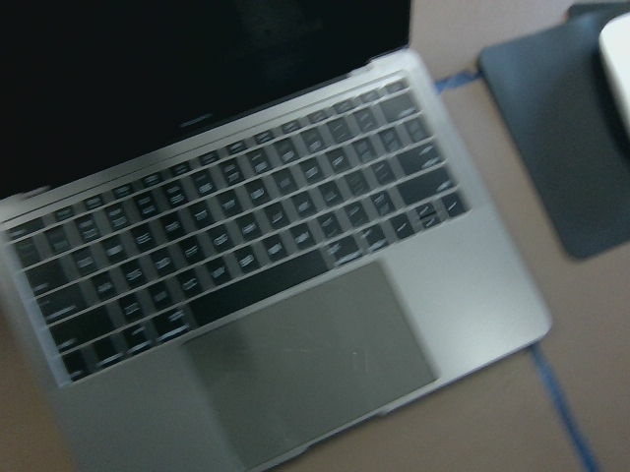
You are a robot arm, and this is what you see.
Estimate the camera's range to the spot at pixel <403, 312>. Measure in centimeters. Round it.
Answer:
30
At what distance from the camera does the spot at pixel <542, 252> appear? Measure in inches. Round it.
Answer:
12
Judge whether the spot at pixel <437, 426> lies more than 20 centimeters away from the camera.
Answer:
yes
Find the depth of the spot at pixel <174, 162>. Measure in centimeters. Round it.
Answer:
30
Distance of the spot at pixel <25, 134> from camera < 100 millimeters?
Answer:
no
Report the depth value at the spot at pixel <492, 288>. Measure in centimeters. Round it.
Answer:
30
